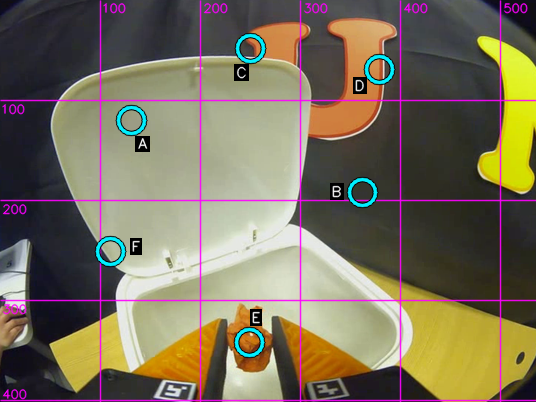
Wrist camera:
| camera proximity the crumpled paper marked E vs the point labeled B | The crumpled paper marked E. |
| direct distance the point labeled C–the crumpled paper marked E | 59.0 cm. |
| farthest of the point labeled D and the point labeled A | The point labeled D. |
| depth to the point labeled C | 43.7 cm. |
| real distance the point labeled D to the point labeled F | 46.5 cm. |
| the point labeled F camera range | 15.8 cm. |
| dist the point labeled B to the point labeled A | 39.7 cm. |
